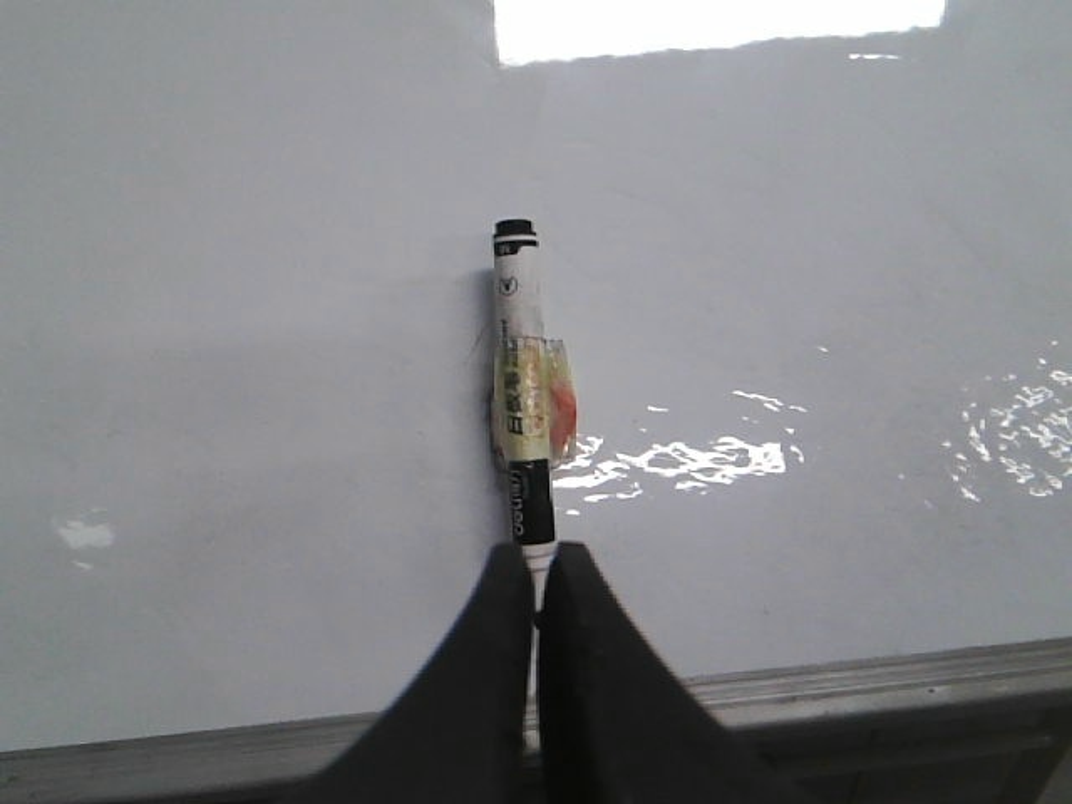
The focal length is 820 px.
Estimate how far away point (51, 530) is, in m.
0.277
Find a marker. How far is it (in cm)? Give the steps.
Position in the image: (523, 389)
Opposite edges: (492, 413), (549, 412)
Size in the image = sqrt((549 - 492)**2 + (413 - 412)**2) = 57 px
Actual size ~ 1.9 cm
Distance from the camera = focal length * actual size / size in the image = 820 * 1.9 / 57 = 27.3 cm
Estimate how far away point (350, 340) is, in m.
0.289
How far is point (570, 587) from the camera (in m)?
0.097
